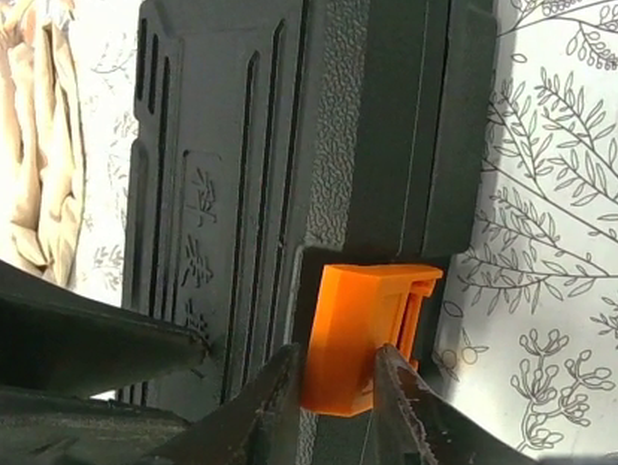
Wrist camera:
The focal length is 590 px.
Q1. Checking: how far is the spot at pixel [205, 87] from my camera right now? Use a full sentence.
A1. The distance from the camera to the spot at pixel [205, 87] comes out to 0.197 meters.

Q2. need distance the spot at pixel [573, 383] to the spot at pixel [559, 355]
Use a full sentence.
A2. The straight-line distance between the spot at pixel [573, 383] and the spot at pixel [559, 355] is 0.009 meters.

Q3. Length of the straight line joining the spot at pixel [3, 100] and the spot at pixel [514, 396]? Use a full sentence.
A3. The spot at pixel [3, 100] and the spot at pixel [514, 396] are 0.561 meters apart.

